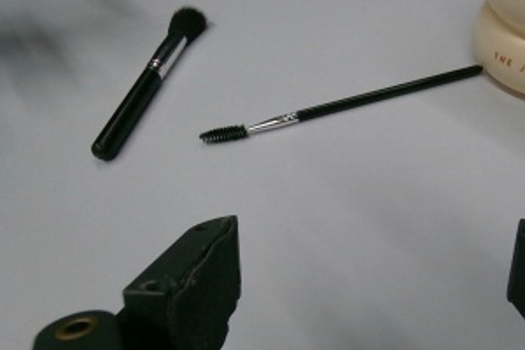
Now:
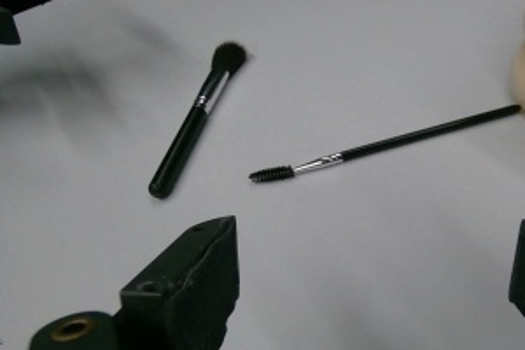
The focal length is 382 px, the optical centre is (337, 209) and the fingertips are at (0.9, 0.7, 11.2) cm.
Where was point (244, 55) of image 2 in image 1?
[203, 21]
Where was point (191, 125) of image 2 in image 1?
[142, 87]
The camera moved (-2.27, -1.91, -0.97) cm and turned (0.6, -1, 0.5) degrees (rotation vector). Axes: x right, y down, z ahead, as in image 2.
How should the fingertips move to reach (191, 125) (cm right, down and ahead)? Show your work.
Match in image 1: (142, 87)
Lens distortion: small
Without the rotation = (142, 87) rotated by (-0.6, 1, -0.5) degrees = (150, 94)
Parallax in x = 150 - 191 = -41 px
Pixels from centre = 150 - 337 = -187 px
Depth = (focal length * move right - pixels from centre * move ahead) / parallax = (382 * (-2.27) - (-187) * (-0.97)) / (-41) = (-867.14 - 181.39) / (-41) = -1048.53 / (-41) = 25.6 cm
Right of the camera = (x - centre x) * depth / focal length = (191 - 337) * 25.6 / 382 = -9.8 cm
Down from the camera = (y - centre y) * depth / focal length = (125 - 209) * 25.6 / 382 = -5.6 cm
From the fingertips = (right, down, depth) - fingertips = (-9.8, -5.6, 25.6) - (0.9, 0.7, 11.2) = (-10.7, -6.3, 14.4) cm
Between the fingers? no
